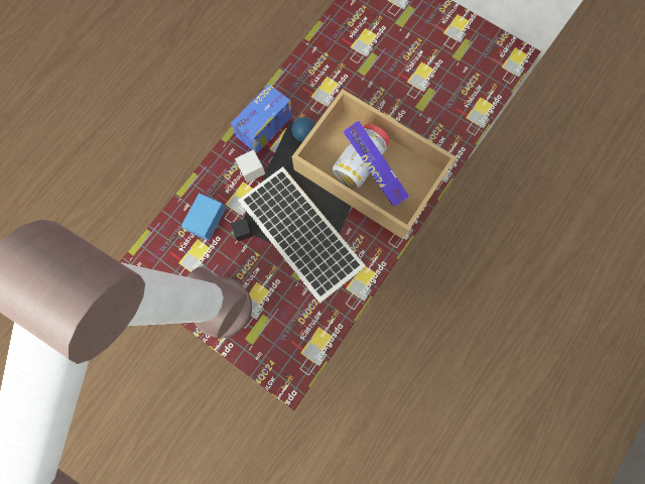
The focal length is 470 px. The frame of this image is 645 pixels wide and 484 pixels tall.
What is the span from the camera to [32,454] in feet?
1.659

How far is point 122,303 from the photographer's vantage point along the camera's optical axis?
17.97 inches

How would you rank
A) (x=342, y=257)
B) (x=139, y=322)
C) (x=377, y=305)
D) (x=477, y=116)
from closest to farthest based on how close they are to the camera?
(x=139, y=322), (x=342, y=257), (x=477, y=116), (x=377, y=305)

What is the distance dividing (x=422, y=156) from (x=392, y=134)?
88 millimetres

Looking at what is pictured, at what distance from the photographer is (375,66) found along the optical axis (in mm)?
1178

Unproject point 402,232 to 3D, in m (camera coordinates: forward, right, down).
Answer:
(1.031, 0.174, -0.021)

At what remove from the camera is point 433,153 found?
1.063m

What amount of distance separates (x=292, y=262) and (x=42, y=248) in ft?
2.127

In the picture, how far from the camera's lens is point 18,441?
49.1cm

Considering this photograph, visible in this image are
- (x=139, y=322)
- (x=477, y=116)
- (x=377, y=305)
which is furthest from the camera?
(x=377, y=305)

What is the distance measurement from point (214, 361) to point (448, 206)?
101.8 centimetres

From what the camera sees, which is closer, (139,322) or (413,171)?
(139,322)

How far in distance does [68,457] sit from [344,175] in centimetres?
134.7

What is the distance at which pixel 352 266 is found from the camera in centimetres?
103.9

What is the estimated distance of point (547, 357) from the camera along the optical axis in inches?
64.47

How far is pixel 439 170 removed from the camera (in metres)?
1.105

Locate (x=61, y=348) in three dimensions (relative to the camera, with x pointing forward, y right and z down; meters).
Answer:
(0.415, -0.228, 0.093)

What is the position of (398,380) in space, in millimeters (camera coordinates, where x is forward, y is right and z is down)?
(1623, 261, 475)

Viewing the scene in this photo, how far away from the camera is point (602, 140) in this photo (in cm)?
182.8

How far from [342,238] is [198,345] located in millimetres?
851

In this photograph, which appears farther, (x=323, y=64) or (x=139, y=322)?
(x=323, y=64)

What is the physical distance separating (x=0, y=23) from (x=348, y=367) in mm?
1991
